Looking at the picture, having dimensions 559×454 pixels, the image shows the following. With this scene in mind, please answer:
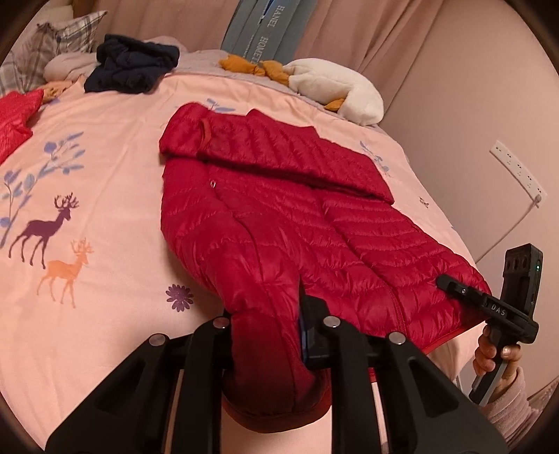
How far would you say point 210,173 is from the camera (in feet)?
0.84

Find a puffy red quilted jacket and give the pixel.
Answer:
(279, 217)

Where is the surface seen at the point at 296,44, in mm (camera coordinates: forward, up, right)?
(978, 1138, 119)

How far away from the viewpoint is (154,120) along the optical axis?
1.182 feet

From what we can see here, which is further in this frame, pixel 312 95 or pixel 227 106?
pixel 312 95

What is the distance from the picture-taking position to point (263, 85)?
1.942 ft

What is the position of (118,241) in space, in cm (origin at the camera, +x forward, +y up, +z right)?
(17.7, -1.5, -16.3)

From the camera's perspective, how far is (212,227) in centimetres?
14.6

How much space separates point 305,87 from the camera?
2.438ft

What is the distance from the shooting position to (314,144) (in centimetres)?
37.8

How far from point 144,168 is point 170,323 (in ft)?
0.73

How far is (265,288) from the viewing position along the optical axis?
0.10 meters

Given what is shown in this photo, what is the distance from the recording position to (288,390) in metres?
0.07

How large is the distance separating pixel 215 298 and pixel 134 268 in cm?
8.4

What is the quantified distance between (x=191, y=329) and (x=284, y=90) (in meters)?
0.76

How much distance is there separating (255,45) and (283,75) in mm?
581

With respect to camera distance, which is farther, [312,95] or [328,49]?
[328,49]

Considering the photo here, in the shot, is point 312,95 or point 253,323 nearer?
point 253,323
